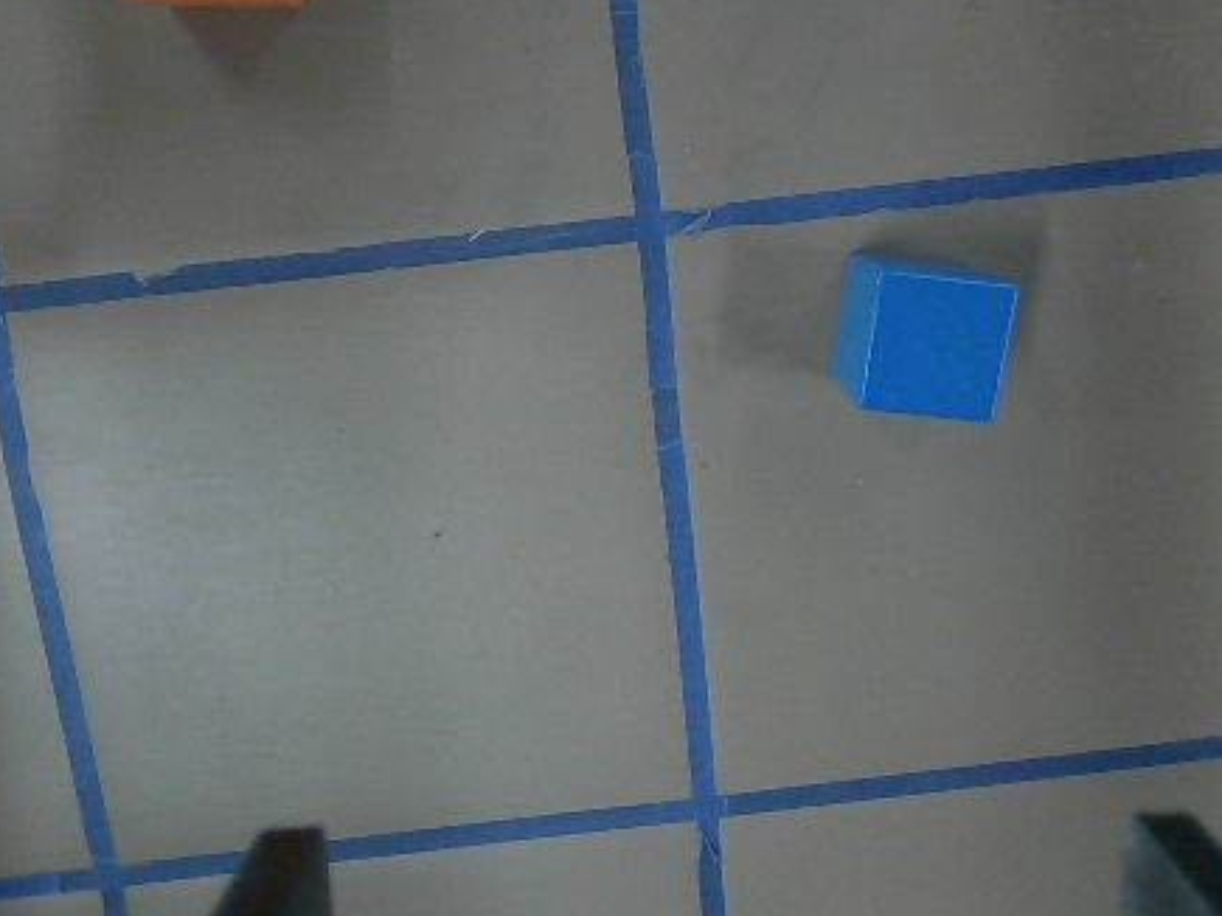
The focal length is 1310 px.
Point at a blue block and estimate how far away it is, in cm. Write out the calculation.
Location: (925, 324)
Endpoints: (841, 326), (1008, 353)
Span in the image = √((1008 - 841)² + (353 - 326)²) = 169 px
True span ≈ 6.0 cm
Depth = focal length × true span / span in the image = 1310 × 6.0 / 169 = 46.5 cm
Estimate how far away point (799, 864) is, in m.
0.547
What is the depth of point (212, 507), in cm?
50.6
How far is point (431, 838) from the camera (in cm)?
53.9
